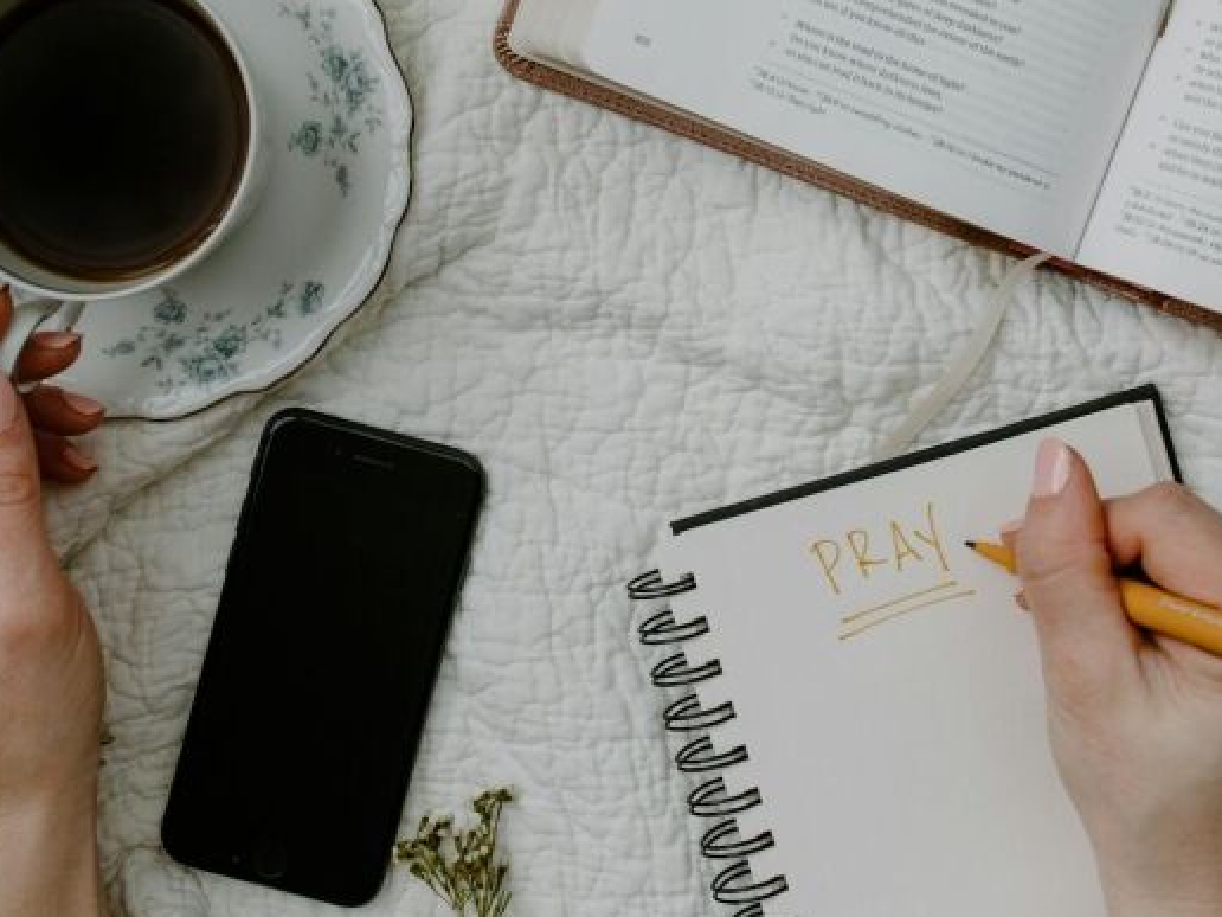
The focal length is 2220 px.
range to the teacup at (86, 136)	603 mm
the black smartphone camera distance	680 mm
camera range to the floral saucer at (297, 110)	630 mm
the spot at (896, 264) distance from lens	679 mm
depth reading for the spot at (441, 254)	680 mm
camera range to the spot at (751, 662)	669 mm
